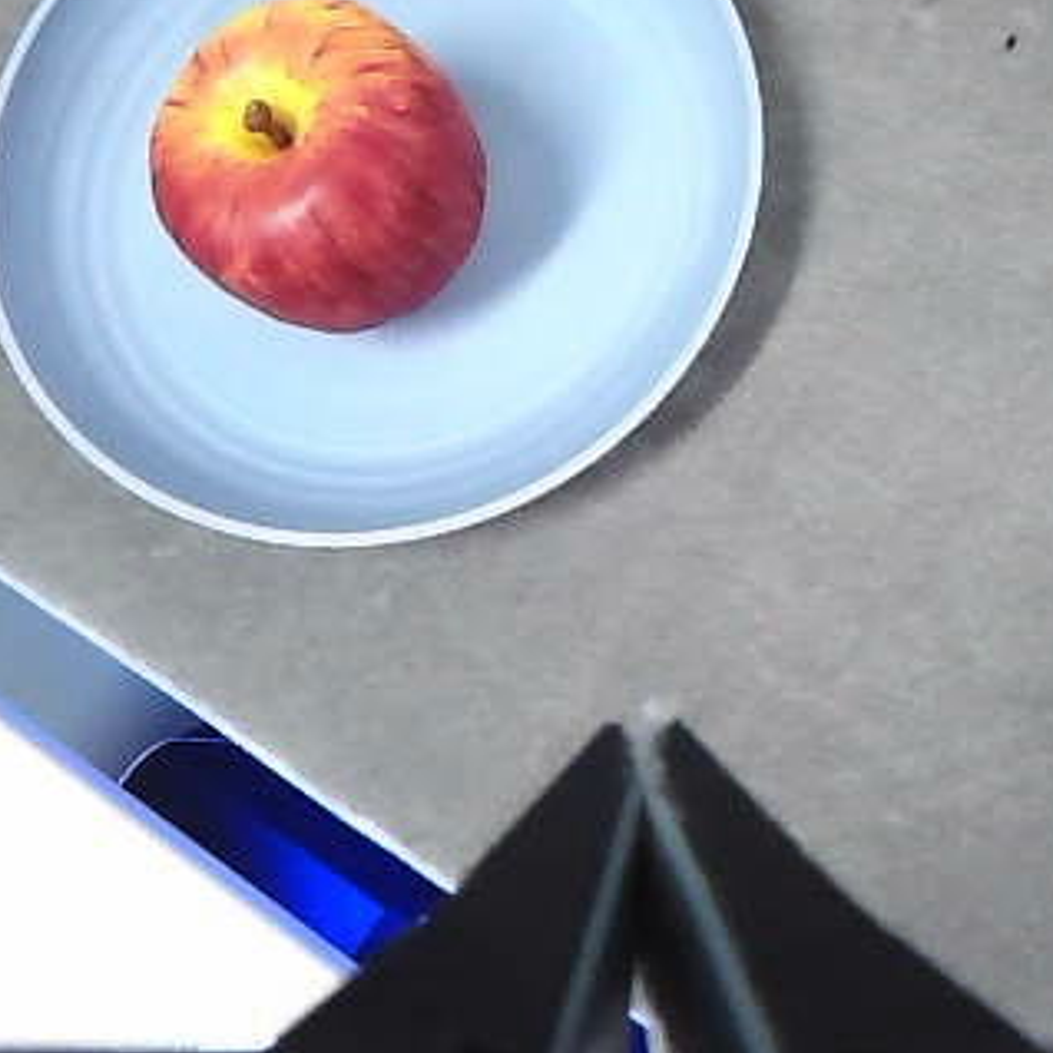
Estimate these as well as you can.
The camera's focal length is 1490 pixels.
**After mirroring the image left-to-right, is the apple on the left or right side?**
right

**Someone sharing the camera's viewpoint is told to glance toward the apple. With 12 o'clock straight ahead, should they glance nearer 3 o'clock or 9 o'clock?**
9 o'clock

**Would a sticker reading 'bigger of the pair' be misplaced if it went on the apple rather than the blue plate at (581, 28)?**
yes

